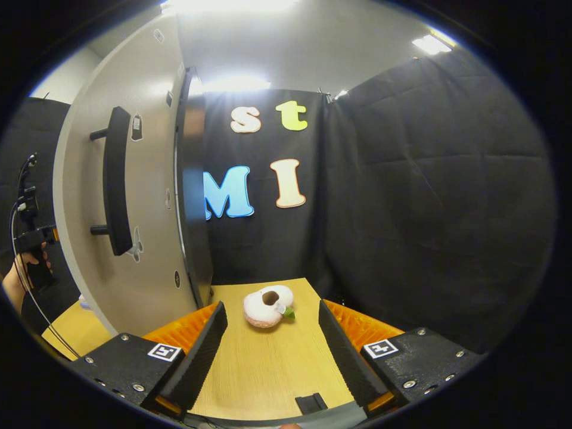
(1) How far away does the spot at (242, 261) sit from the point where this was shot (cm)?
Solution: In this image, the depth of the spot at (242, 261) is roughly 92.5 centimeters.
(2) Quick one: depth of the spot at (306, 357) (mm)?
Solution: Along the camera's viewing axis, the spot at (306, 357) is 398 millimeters out.
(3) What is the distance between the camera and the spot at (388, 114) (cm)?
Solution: From the lens, the spot at (388, 114) is about 67.8 centimeters away.
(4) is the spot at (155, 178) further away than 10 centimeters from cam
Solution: yes
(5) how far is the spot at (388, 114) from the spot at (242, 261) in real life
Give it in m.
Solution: From the spot at (242, 261) to the spot at (388, 114) it is 1.110 meters.
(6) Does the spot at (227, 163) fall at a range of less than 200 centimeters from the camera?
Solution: yes
